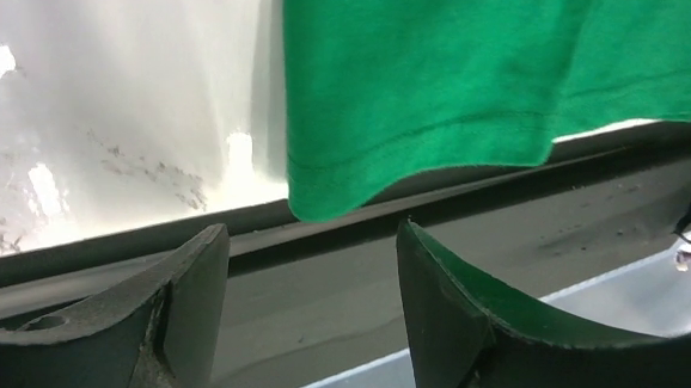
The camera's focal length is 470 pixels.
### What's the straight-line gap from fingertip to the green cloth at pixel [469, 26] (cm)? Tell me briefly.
About 8.2cm straight-line.

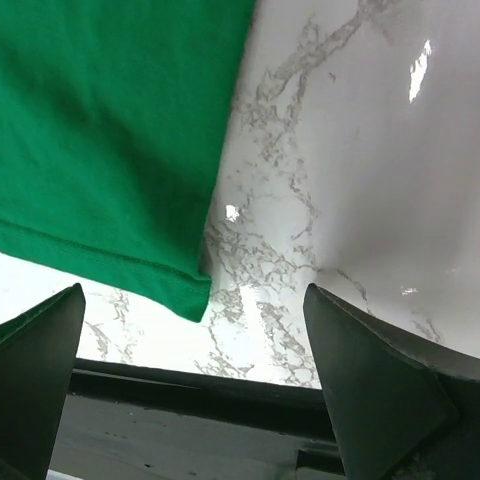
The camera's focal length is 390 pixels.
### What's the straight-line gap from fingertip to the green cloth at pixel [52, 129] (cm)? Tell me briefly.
About 8.7cm straight-line.

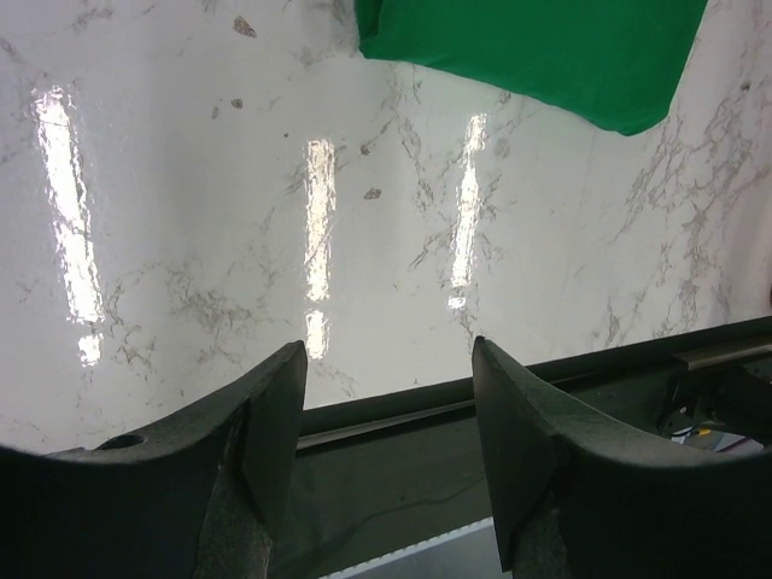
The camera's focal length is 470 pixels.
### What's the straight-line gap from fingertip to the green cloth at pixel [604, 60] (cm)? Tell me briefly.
About 25.2cm straight-line.

